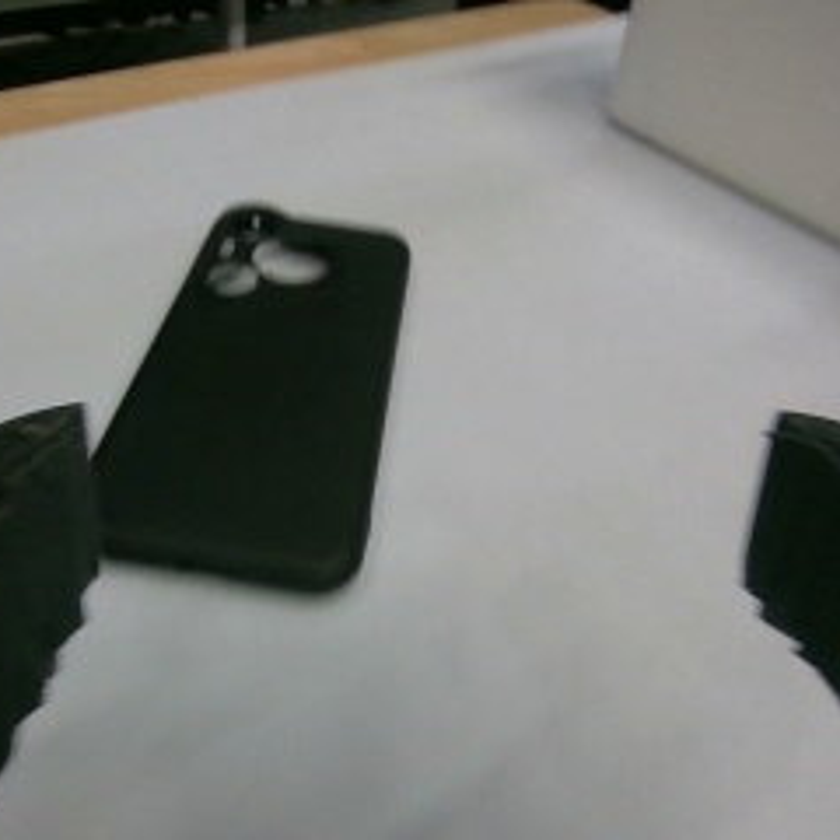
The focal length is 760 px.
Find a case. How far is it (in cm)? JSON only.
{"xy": [260, 411], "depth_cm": 22.4}
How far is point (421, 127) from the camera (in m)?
0.39
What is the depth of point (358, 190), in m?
0.34
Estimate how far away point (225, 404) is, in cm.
22.5
